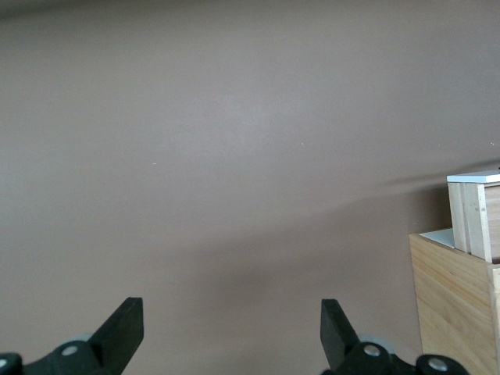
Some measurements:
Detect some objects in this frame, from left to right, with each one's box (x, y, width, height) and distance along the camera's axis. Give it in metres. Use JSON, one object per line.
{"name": "small wooden box", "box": [409, 234, 91, 141], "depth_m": 0.452}
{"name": "small wooden box", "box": [448, 170, 52, 92], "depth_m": 0.418}

